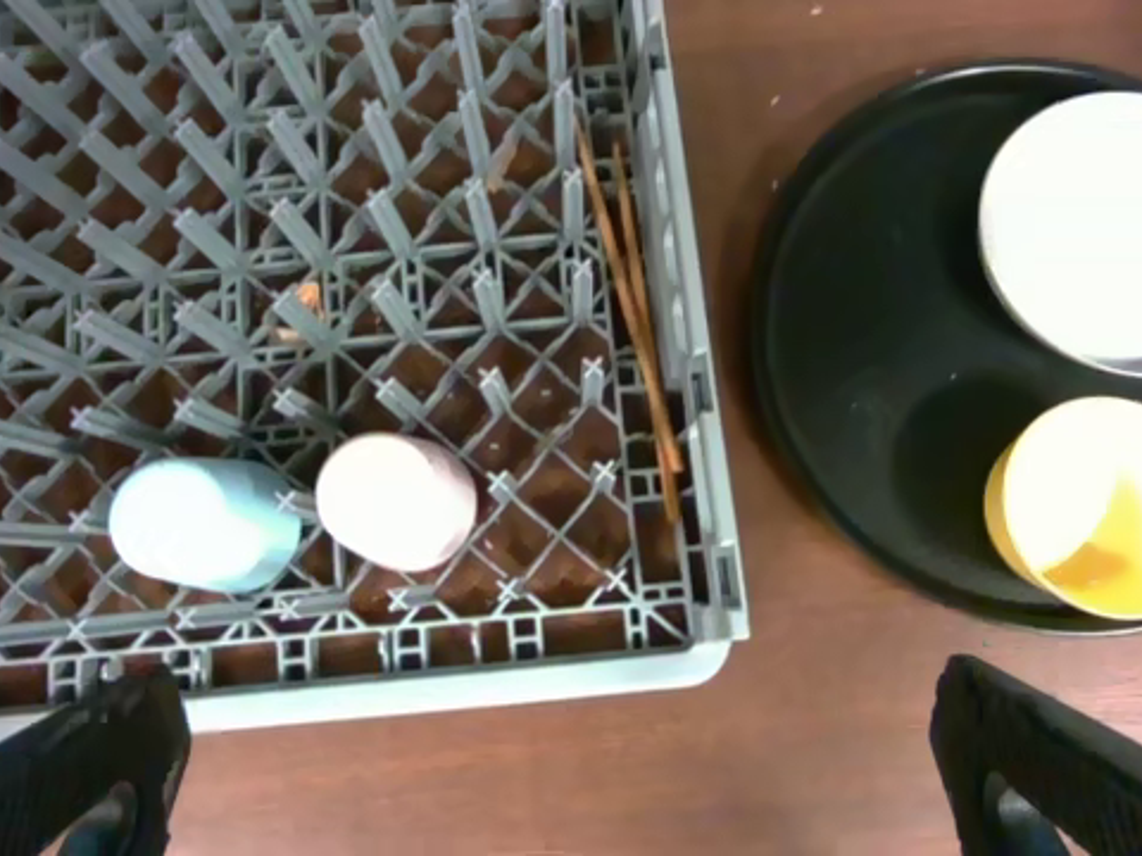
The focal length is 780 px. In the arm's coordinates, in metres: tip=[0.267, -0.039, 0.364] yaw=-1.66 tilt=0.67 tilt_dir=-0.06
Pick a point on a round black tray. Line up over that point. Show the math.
Round black tray: pixel (905, 379)
Where the gripper would land: (575, 620)
Offset right in the picture ≈ 0.205 m
Offset up in the picture ≈ 0.148 m
Picture right, in the arm's axes = (cos(yaw), sin(yaw)) = (cos(-1.66), sin(-1.66)) = (-0.089, -0.996)
Picture up, in the arm's axes = (-sin(yaw), cos(yaw)) = (0.996, -0.089)
Move = offset right × picture right + offset up × picture up = 0.205 × (-0.089, -0.996) + 0.148 × (0.996, -0.089) = (0.129, -0.217) m
New position = tip + move = (0.267, -0.039) + (0.129, -0.217) = (0.396, -0.256) m
Length of the move = √(0.129² + (-0.217)²) = 0.252 m
Lined up to begin with (within 0.02 m)? 0.252 ≥ 0.02, so no
